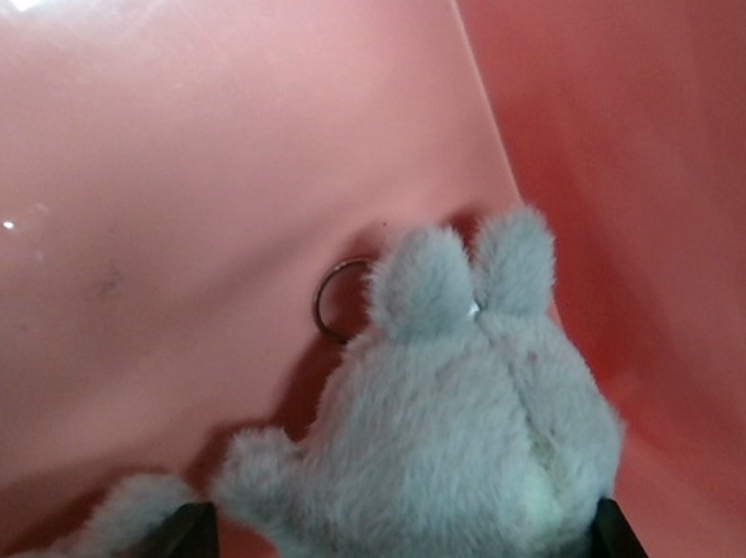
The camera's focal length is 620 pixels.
How far must the end effector travel sideways and vertically to aim directly at the toy @ (454,443)? -> 13 mm to the right, 32 mm up
